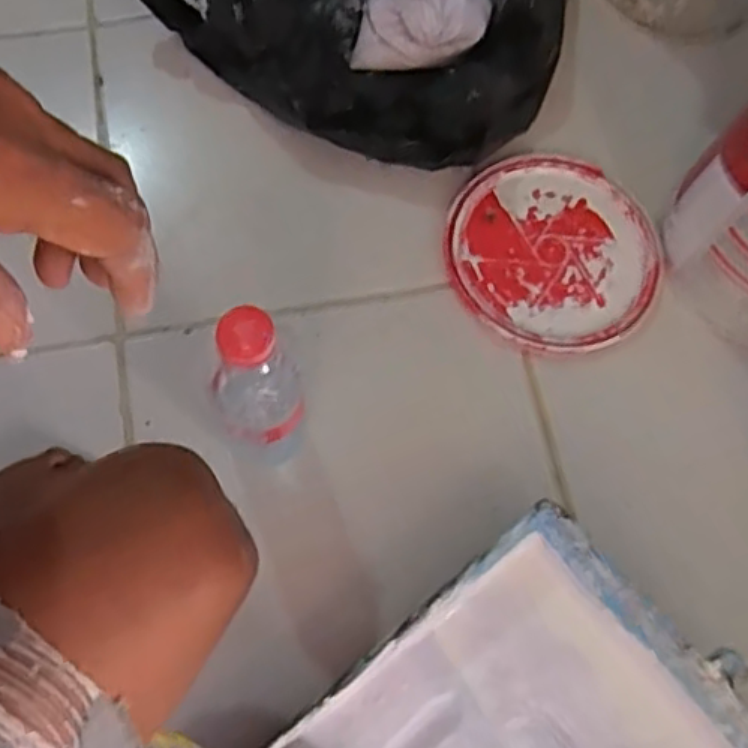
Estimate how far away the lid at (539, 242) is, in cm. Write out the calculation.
Edges: (443, 253), (662, 255)
True span: about 18.2 cm
Span in the image = sqrt((662 - 443)^2 + (255 - 253)^2) = 219 px
Focal length: about 840 px
Depth = focal length * true span / span in the image = 840 * 18.2 / 219 = 69.8 cm
